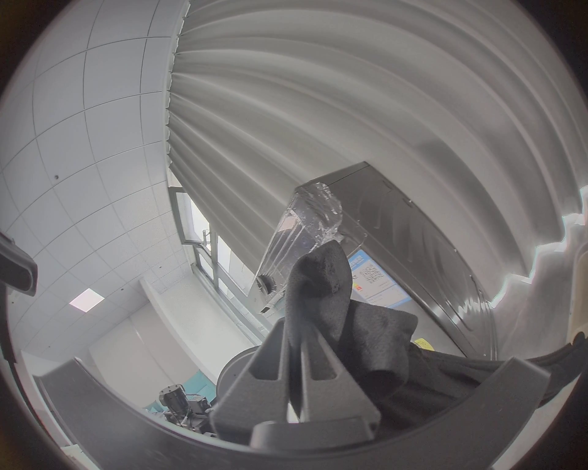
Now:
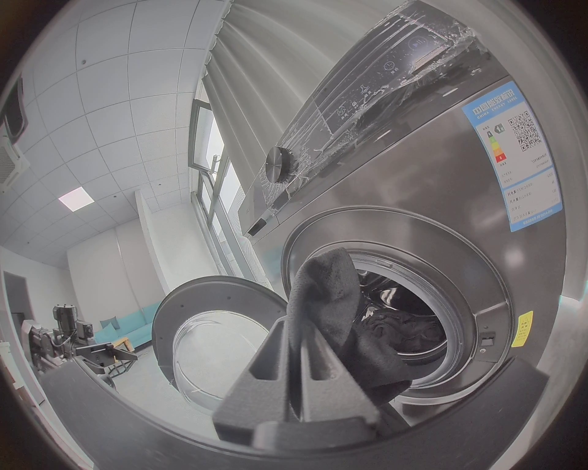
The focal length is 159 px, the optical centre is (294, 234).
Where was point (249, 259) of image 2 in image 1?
hidden
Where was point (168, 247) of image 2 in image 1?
[185, 321]
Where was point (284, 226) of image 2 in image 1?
[281, 310]
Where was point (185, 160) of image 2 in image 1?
[177, 239]
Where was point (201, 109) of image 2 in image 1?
[178, 194]
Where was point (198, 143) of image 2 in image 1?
[183, 221]
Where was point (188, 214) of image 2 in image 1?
[194, 285]
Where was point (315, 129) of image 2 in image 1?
[276, 273]
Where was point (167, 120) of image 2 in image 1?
[150, 210]
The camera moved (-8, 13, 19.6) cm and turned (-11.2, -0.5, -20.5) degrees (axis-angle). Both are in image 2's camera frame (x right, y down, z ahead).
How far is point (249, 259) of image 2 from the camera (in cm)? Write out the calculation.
In image 1: hidden, so can't triangulate
Depth ~ 254.8 cm
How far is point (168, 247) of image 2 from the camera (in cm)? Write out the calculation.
In image 1: (185, 321)
Lens distortion: too large to triangulate
Depth ~ 289.7 cm
